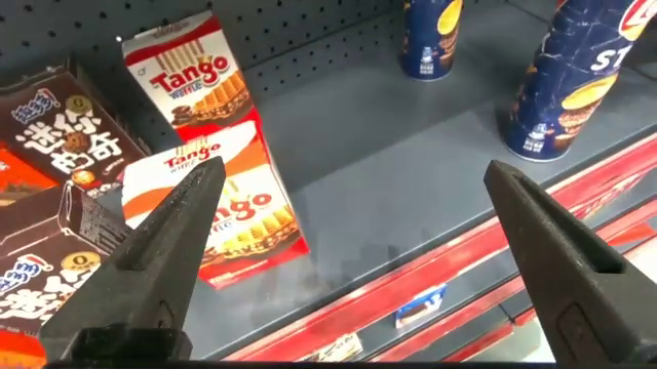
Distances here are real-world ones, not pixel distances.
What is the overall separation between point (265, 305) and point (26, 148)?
10.77 inches

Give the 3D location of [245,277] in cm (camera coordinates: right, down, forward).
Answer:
(-8.0, 8.3, 32.1)

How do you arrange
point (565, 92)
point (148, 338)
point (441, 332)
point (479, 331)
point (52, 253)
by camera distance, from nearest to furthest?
1. point (148, 338)
2. point (52, 253)
3. point (565, 92)
4. point (441, 332)
5. point (479, 331)

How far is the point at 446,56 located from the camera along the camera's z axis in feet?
1.393

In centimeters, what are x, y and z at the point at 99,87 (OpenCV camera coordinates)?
(-25.0, -11.0, 36.5)

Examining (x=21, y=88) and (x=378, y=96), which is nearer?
(x=21, y=88)

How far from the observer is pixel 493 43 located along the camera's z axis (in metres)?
0.498

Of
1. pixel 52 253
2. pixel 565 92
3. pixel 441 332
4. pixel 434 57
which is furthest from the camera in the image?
pixel 441 332

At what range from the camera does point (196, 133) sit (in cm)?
40.4

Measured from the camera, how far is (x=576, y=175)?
352 millimetres

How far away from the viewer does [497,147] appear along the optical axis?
383mm

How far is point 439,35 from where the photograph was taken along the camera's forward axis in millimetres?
395

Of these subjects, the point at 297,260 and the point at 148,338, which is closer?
the point at 148,338

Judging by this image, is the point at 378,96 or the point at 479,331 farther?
the point at 479,331

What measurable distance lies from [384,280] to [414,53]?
28.3 cm

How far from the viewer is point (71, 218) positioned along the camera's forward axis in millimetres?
203

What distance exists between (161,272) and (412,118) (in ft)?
1.262

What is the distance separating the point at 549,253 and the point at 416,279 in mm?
253

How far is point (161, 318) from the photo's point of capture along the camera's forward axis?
0.079 metres

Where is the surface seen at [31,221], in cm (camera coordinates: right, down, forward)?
(-17.8, 2.0, 20.0)

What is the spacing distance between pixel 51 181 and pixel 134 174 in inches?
8.53

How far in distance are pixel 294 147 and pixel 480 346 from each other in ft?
3.211

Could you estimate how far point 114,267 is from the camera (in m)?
0.078
